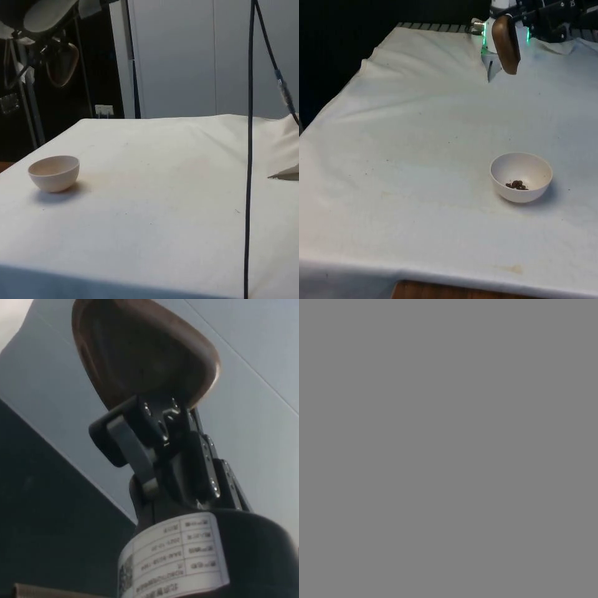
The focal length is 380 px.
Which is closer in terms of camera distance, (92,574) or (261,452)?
(261,452)

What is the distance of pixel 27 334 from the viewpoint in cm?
138.1

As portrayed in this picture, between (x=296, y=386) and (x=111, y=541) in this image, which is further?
(x=111, y=541)

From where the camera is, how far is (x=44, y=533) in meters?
1.41

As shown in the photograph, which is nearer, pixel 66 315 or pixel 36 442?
pixel 66 315

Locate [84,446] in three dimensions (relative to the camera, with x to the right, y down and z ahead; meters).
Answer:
(-0.254, -0.009, 1.483)

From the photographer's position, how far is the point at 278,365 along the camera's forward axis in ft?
3.79

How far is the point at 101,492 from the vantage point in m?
1.56

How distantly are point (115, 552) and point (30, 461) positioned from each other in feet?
1.61

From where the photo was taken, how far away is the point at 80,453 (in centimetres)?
149.8

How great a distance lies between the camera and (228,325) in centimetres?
115.9

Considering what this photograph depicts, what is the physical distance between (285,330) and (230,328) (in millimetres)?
151

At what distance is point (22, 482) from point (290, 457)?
959mm

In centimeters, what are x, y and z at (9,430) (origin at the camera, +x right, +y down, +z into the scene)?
(-54.8, -7.2, 146.2)

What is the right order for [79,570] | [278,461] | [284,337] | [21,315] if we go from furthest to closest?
[79,570] > [278,461] > [284,337] > [21,315]

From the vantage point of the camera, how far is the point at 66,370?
4.562ft

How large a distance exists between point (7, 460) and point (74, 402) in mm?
341

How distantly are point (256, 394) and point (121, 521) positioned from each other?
728 mm

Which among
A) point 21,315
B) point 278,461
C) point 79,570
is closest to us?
point 21,315

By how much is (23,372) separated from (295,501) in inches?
42.80

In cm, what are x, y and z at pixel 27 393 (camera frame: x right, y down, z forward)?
(-47.7, -21.5, 146.5)

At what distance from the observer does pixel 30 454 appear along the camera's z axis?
57.96 inches

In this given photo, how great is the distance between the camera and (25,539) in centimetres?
136.9
